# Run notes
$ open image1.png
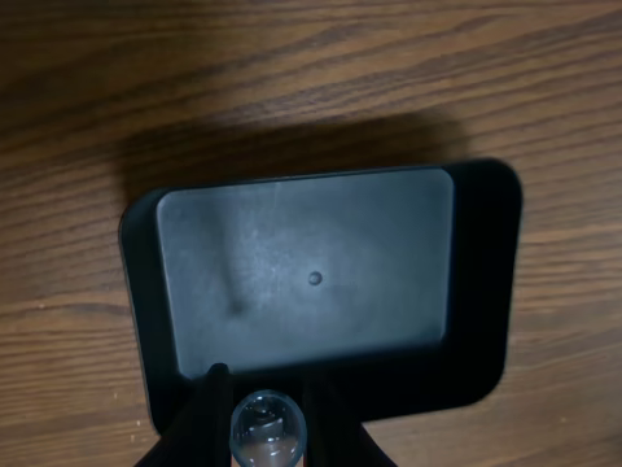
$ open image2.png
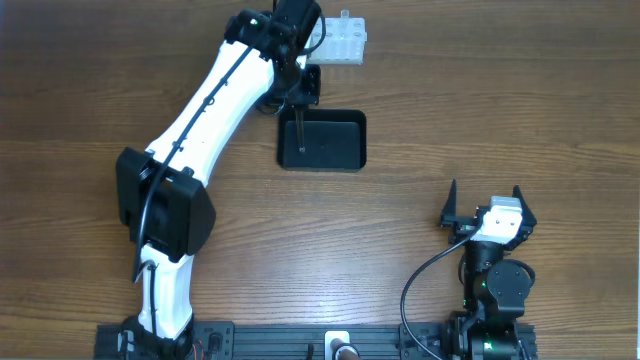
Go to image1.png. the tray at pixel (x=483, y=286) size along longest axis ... 0.18m
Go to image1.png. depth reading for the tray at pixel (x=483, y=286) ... 0.22m
